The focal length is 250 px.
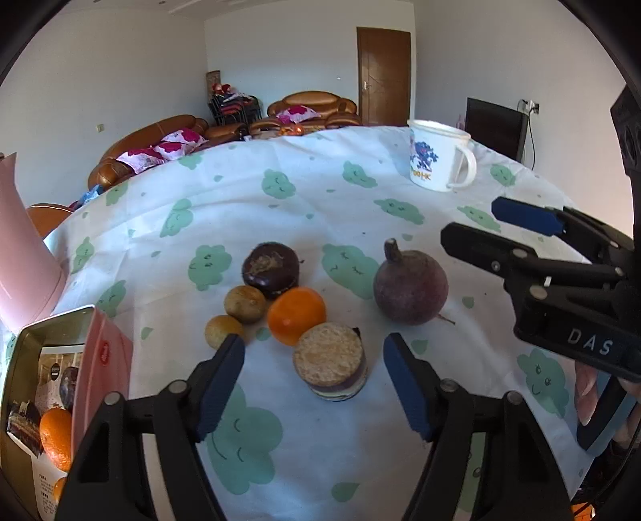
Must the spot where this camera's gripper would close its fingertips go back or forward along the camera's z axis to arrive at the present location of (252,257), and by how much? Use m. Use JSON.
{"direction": "forward", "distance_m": 0.047}

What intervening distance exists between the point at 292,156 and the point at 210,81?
14.535ft

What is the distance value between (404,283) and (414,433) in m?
0.087

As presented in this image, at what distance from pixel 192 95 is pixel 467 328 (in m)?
4.277

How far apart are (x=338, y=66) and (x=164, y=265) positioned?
422.5 centimetres

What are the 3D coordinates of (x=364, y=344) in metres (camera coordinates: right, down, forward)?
(0.032, 0.045, 0.150)

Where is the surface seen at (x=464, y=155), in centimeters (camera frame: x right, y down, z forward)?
(20.3, -16.0, 25.7)

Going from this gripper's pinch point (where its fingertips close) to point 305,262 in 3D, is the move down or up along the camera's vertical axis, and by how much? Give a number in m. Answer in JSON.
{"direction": "up", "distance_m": 0.044}

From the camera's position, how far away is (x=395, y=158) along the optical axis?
0.365 m

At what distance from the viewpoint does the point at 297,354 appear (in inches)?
4.55

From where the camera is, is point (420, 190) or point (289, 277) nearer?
point (289, 277)

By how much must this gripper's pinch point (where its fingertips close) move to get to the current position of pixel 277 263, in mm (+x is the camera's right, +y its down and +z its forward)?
(-26, -43, 44)

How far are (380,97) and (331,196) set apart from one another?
4.126m

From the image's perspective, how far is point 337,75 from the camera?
294.8cm

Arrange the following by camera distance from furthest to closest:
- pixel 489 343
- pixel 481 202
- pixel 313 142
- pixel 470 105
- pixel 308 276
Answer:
pixel 470 105, pixel 313 142, pixel 481 202, pixel 308 276, pixel 489 343

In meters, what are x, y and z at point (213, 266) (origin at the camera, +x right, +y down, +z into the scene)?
(-0.091, -0.007, 0.210)

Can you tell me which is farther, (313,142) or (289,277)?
(313,142)

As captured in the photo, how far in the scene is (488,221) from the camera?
25.5 centimetres

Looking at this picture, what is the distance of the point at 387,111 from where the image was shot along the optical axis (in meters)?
3.297

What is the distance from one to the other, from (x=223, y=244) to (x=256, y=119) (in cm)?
405.7

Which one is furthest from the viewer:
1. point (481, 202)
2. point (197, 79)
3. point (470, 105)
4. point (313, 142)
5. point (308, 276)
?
point (197, 79)

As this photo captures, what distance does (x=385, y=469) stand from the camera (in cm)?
9.2

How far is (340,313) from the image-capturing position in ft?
0.551

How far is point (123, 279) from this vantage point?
0.665ft

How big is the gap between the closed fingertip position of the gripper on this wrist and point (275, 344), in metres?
0.035

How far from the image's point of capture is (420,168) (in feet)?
1.012

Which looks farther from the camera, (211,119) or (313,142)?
(211,119)
